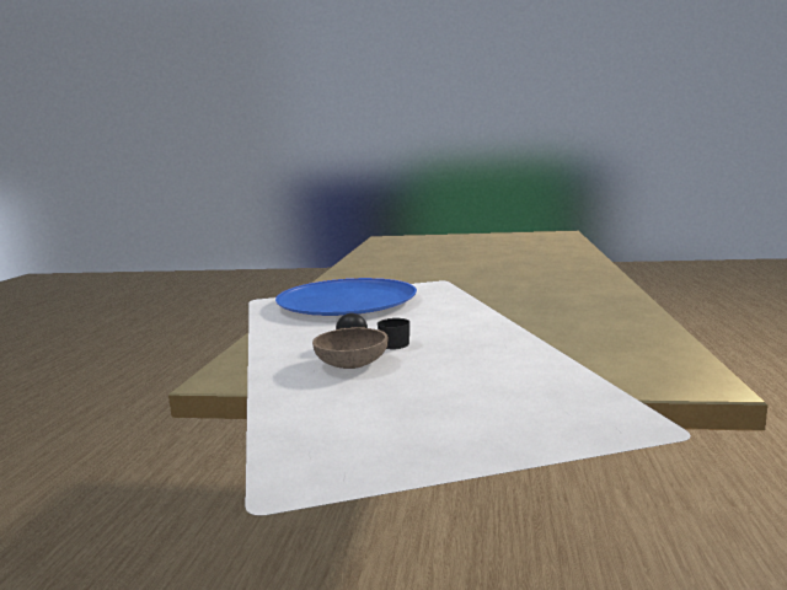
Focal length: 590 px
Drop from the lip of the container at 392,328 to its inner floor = 25 mm
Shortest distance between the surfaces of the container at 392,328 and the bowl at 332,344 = 15 mm
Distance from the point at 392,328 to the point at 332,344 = 78 mm
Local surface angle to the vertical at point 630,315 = 90°
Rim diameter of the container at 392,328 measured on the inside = 40 mm
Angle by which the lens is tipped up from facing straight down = 76°
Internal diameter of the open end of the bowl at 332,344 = 83 mm
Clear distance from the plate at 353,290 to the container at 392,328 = 108 mm
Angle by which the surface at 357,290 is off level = 2°
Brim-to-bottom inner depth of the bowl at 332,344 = 27 mm
